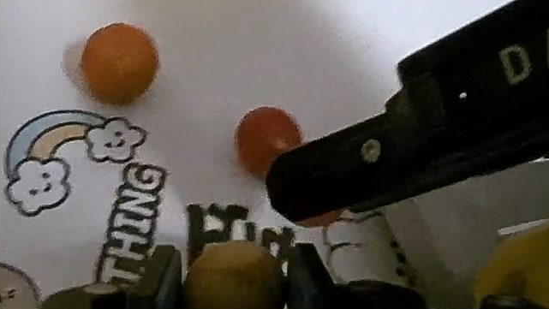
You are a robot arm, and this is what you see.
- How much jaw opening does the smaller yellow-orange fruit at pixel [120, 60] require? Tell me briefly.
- The smaller yellow-orange fruit at pixel [120, 60] is roughly 2.9 centimetres across.
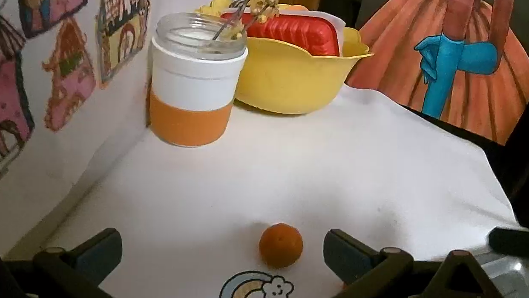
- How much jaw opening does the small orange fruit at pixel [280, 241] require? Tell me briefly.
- The small orange fruit at pixel [280, 241] is roughly 3.0 centimetres across.
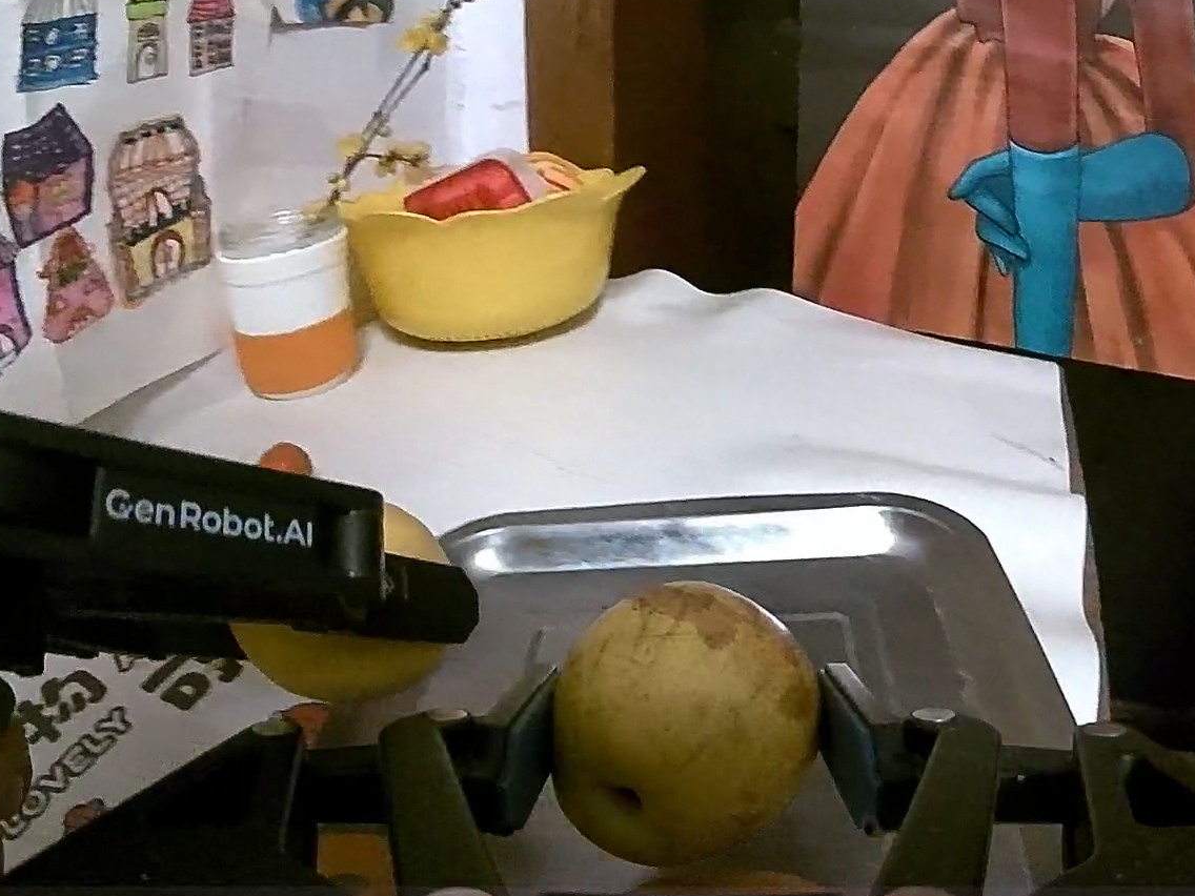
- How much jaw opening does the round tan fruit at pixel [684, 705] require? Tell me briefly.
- The round tan fruit at pixel [684, 705] is roughly 4.1 centimetres across.
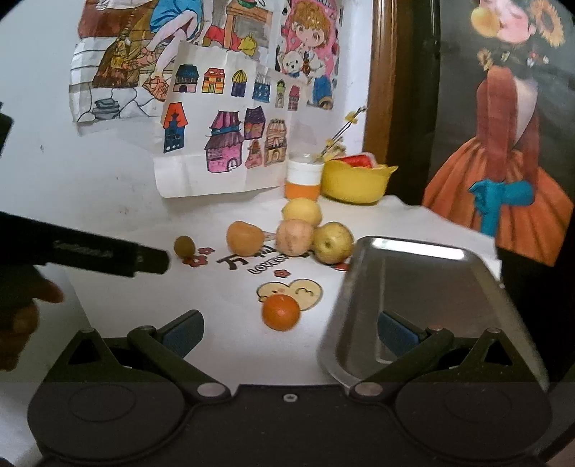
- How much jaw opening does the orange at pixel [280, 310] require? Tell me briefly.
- The orange at pixel [280, 310] is roughly 3.2 centimetres across.
